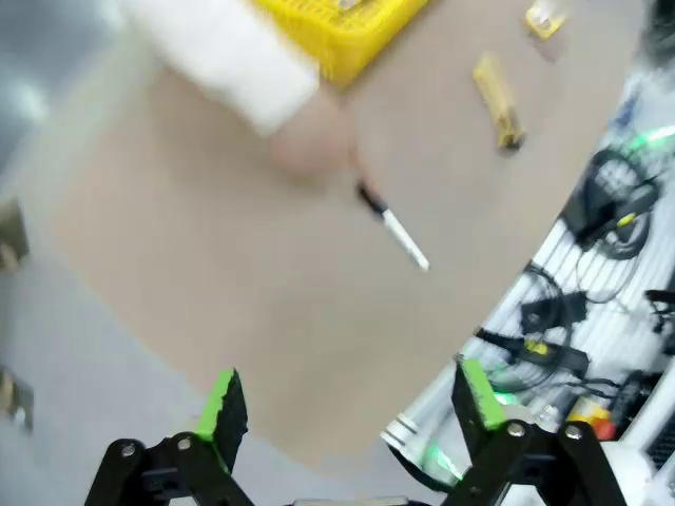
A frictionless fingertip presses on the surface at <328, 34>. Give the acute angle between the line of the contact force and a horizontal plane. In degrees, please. 6 degrees
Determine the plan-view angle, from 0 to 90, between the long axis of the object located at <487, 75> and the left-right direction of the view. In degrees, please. 76 degrees
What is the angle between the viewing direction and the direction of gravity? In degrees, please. 2 degrees
